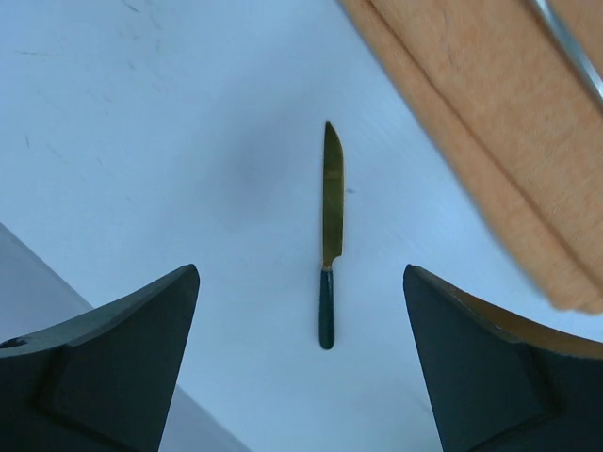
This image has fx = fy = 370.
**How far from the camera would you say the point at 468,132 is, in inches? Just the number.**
9.2

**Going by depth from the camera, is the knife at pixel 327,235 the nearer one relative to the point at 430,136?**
Nope.

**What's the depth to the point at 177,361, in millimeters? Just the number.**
129

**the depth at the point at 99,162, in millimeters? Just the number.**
319

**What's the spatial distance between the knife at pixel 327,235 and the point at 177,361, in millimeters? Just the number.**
182

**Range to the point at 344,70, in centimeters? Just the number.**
24.5

